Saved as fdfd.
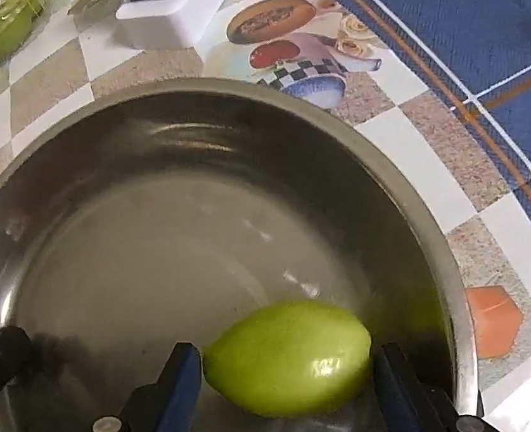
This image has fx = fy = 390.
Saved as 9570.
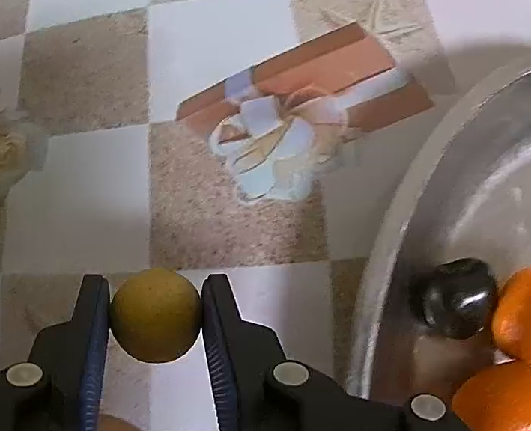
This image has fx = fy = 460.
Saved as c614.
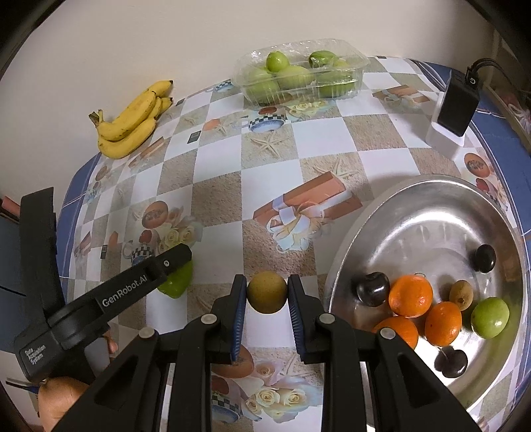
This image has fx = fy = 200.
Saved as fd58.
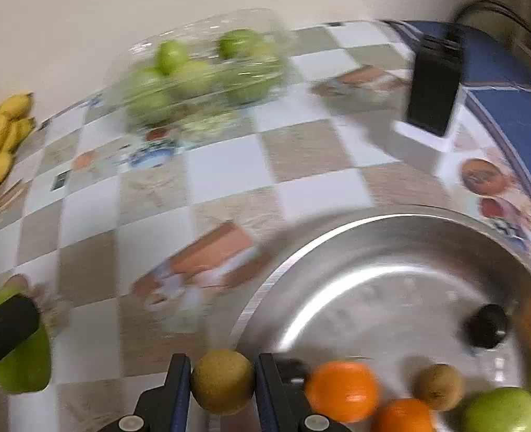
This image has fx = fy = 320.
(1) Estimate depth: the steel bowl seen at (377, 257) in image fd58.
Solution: 7.4 in
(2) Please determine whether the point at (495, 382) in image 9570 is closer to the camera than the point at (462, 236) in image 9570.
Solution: yes
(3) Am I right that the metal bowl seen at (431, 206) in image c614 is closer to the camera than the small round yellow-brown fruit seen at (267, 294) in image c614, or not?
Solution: no
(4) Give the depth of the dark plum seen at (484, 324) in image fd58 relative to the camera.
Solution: 5.9 in
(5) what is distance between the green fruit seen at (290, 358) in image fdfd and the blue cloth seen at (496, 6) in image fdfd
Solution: 9.0 in
